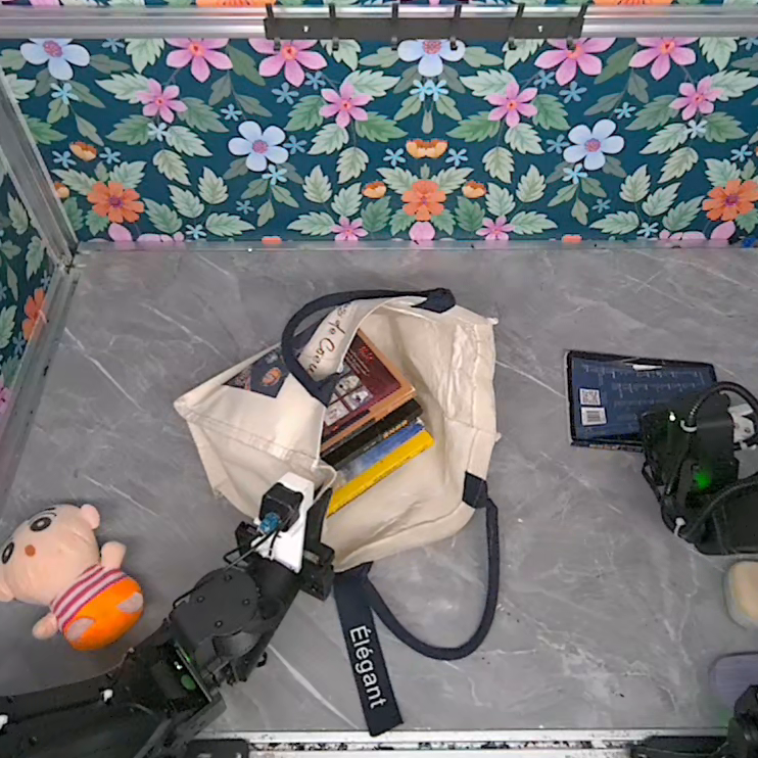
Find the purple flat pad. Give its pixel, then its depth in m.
(730, 673), 0.787 m
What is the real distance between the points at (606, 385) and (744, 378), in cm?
20.2
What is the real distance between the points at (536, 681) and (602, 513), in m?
0.222
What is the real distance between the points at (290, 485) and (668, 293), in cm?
74.2
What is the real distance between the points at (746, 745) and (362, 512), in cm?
45.6
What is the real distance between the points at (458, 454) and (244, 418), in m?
0.255
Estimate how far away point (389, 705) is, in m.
0.799
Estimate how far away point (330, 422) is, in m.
0.889
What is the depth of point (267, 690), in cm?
81.3
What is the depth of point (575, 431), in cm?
98.2
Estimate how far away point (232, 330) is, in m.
1.123
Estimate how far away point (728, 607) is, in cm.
84.7
